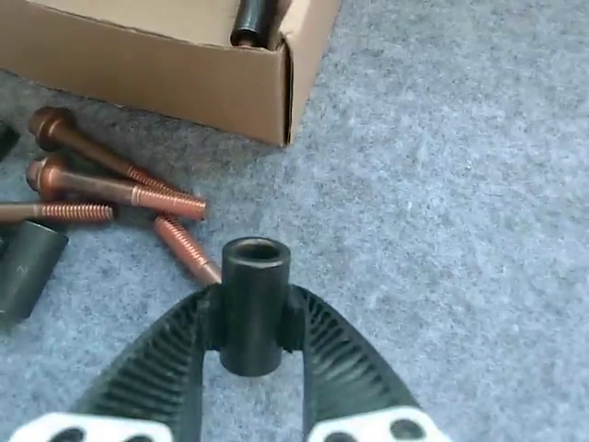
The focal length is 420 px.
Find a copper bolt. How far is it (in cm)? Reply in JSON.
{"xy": [50, 177], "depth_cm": 16.5}
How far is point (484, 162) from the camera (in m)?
0.184
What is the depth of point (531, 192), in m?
0.180
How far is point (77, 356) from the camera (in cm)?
15.5
